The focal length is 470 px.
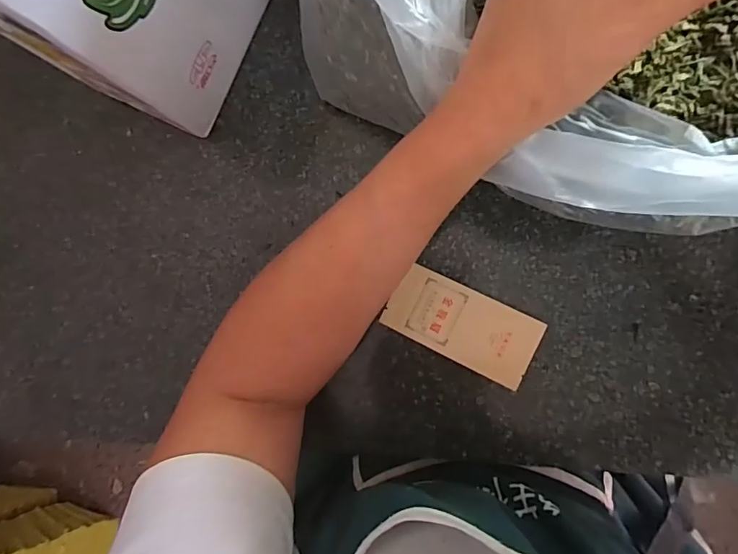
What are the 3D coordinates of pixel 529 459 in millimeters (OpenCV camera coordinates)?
(118, 134, 346)

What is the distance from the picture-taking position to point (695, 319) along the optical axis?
1.094 feet

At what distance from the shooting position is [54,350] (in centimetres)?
39.5

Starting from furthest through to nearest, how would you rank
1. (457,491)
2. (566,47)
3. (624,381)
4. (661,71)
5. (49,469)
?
(49,469)
(624,381)
(457,491)
(661,71)
(566,47)

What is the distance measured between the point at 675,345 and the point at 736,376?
46 mm

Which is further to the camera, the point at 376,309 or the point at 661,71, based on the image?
the point at 376,309

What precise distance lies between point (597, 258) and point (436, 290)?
4.64 inches

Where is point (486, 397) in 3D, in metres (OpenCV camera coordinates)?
(0.088, 0.090, 0.350)

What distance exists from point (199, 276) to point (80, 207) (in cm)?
12.0

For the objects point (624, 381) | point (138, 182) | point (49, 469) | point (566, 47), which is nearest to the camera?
point (566, 47)

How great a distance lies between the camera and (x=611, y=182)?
21.9 cm

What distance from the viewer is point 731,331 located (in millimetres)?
332

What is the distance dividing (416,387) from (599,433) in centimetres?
13.4

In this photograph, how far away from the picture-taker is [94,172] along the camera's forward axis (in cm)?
38.1

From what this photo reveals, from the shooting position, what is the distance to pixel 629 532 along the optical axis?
36.9 cm

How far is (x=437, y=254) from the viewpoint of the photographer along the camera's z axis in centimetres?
35.4

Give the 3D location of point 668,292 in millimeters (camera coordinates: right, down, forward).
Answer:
(213, 11, 336)

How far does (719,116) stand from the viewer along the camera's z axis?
0.227 m

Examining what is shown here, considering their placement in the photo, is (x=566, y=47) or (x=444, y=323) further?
(x=444, y=323)

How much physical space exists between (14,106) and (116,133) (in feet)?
0.310

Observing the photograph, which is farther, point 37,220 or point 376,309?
point 37,220

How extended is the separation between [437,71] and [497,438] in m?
0.257

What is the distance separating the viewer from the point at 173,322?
37.5cm
